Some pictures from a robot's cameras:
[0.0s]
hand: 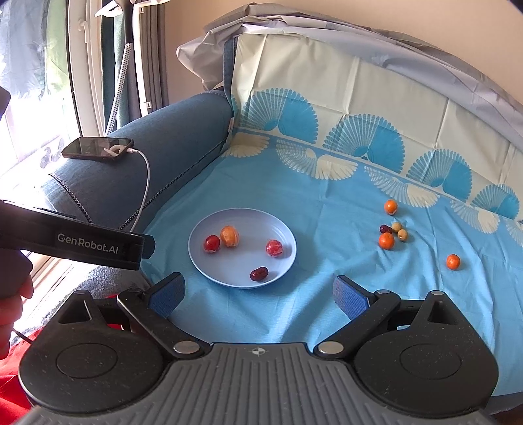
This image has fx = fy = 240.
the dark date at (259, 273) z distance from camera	39.9 cm.
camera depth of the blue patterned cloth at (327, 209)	57.8 cm.
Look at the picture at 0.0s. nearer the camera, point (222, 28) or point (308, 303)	Point (308, 303).
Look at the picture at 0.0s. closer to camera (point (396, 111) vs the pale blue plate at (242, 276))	The pale blue plate at (242, 276).
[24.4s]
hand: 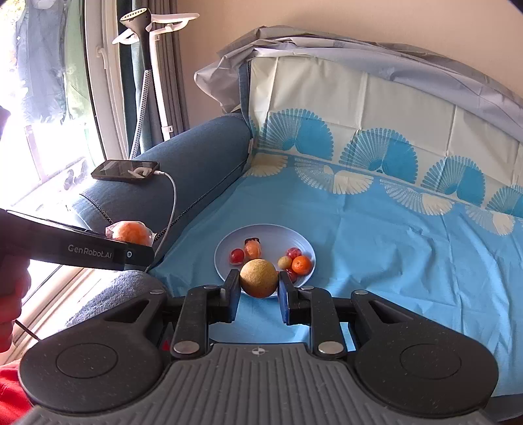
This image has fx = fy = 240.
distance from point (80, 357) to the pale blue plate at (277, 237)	50.2 cm.
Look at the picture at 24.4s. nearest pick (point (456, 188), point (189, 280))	Point (189, 280).
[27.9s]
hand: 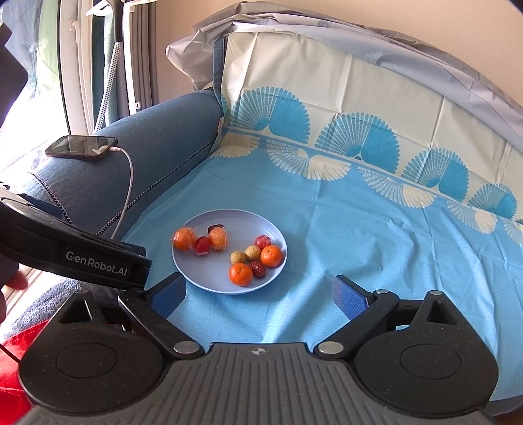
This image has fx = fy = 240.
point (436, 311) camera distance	7.3 cm.
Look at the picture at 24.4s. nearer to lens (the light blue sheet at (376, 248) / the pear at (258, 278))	The pear.
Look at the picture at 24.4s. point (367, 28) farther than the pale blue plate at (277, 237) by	9.0 cm.
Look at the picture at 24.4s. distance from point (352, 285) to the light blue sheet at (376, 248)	14.2 cm.
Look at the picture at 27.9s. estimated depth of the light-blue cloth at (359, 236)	49.6 cm.
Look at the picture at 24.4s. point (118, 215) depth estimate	40.1 cm.
